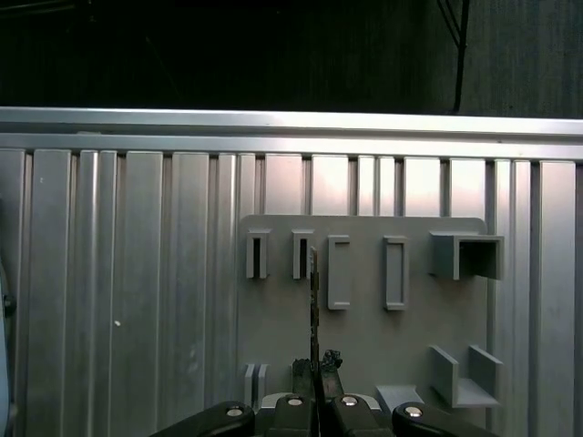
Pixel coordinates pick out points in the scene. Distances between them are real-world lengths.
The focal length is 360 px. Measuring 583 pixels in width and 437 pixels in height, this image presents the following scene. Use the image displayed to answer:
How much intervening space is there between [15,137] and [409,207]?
1.119ft

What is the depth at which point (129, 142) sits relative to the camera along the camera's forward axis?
1.007 feet

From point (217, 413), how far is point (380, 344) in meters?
0.22

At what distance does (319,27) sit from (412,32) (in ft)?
0.98

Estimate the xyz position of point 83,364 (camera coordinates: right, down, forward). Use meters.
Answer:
(-0.176, 0.120, 0.303)

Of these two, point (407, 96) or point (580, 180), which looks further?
point (407, 96)

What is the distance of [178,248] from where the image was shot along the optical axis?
30.5 centimetres

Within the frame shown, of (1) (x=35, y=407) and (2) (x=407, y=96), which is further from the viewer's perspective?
(2) (x=407, y=96)

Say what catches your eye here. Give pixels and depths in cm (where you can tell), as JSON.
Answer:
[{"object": "ram", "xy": [314, 296]}, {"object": "grey plate", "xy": [364, 350], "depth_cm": 29.9}, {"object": "ribbed metal table", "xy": [137, 273], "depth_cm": 30.5}]

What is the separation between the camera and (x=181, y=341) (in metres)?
0.30

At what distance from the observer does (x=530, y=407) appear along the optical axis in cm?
30.8

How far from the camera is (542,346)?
308 millimetres

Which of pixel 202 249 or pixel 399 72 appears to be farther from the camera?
pixel 399 72

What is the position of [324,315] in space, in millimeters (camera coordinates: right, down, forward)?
(28, 76, 299)

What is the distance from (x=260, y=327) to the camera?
0.983 ft

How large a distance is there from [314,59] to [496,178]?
3.146ft

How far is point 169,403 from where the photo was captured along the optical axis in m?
0.30

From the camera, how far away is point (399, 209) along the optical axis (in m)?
0.31
